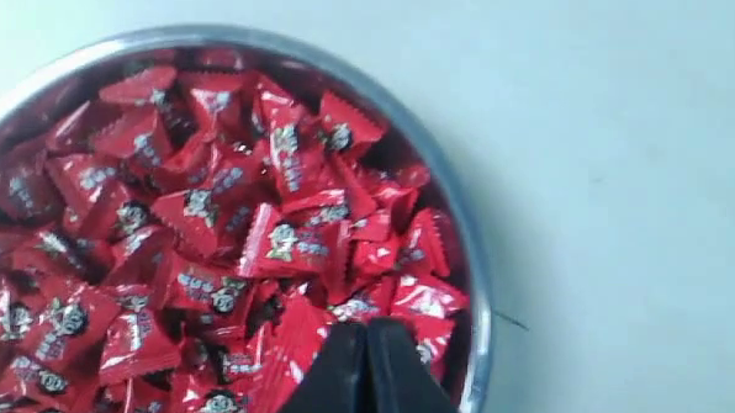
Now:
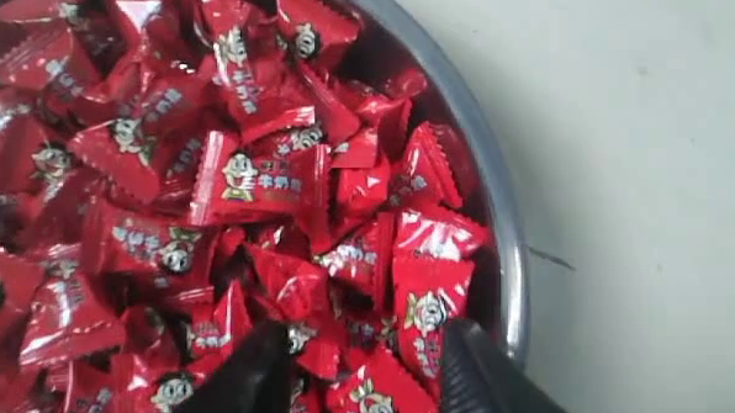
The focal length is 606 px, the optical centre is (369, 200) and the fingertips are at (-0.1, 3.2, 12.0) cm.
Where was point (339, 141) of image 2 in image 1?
[359, 217]
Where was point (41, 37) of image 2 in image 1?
[133, 116]
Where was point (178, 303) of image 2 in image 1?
[216, 337]
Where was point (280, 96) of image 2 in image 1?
[318, 181]
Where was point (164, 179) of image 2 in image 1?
[220, 238]
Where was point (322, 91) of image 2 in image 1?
[350, 178]
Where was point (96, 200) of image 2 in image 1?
[168, 251]
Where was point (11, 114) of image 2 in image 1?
[101, 175]
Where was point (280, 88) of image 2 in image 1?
[319, 174]
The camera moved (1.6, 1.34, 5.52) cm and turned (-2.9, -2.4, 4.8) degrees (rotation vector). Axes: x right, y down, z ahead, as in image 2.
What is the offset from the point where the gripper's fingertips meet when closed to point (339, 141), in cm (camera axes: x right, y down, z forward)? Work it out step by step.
Match in image 1: (359, 217)
Lens distortion: small
With the camera's turn undone = (359, 217) rotated by (2.9, 2.4, -4.8) degrees = (385, 186)
Disparity in x = 385 - 339 = 46 px
Pixels from centre = 385 - 369 = 16 px
Depth = (focal length × move right - pixels from centre × move ahead) / disparity = (606 × 1.6 - 16 × 5.52) / 46 = (969.6 - 88.32) / 46 = 881.28 / 46 = 19.2 cm
Right of the camera = (x - centre x) × depth / focal length = (339 - 369) × 19.2 / 606 = -1.0 cm
Down from the camera = (y - centre y) × depth / focal length = (141 - 200) × 19.2 / 606 = -1.9 cm
From the fingertips = (right, down, depth) - fingertips = (-1.0, -1.9, 19.2) - (-0.1, 3.2, 12.0) = (-0.9, -5.1, 7.2) cm
Would the fingertips close on that exact spot? no
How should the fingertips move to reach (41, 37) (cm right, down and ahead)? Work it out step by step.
Match in image 1: (133, 116)
Lens distortion: small
With the camera's turn undone = (133, 116) rotated by (2.9, 2.4, -4.8) degrees = (153, 105)
Disparity in x = 153 - 41 = 112 px
Pixels from centre = 153 - 369 = -216 px
Depth = (focal length × move right - pixels from centre × move ahead) / disparity = (606 × 1.6 - (-216) × 5.52) / 112 = (969.6 - (-1192.32)) / 112 = 2161.92 / 112 = 19.3 cm
Right of the camera ≈ -10.3 cm
Down from the camera ≈ -5.1 cm
From the fingertips = (right, down, depth) - fingertips = (-10.3, -5.1, 19.3) - (-0.1, 3.2, 12.0) = (-10.2, -8.3, 7.3) cm
Would the fingertips close on that exact spot? no
